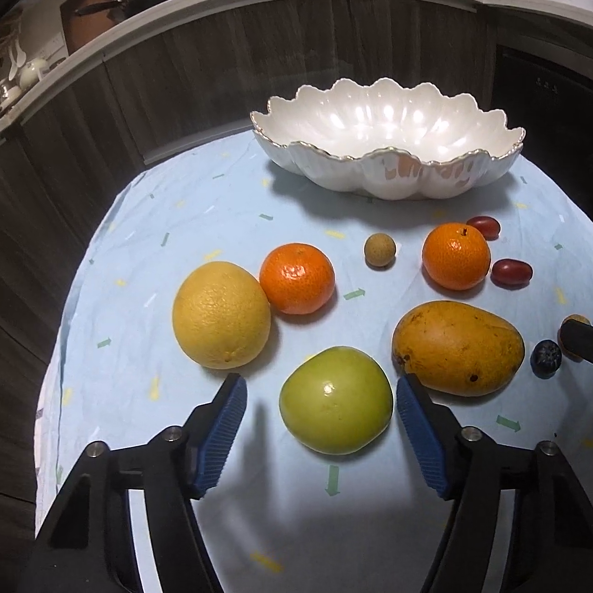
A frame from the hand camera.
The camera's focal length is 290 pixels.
Is the green apple on the right-hand or left-hand side of the mango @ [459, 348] in this picture? Answer: Left
Does the green apple measure more than 2.4 cm in width? Answer: Yep
Which 3D move takes the white bowl @ [387, 140] to the green apple @ [336, 400], stated as camera left/right, up/down and forward/back distances? Answer: 7.8 cm to the left, 24.1 cm down and 20.7 cm back
camera-relative depth of the mango versus the white bowl @ [387, 140]: closer or farther? Answer: Closer
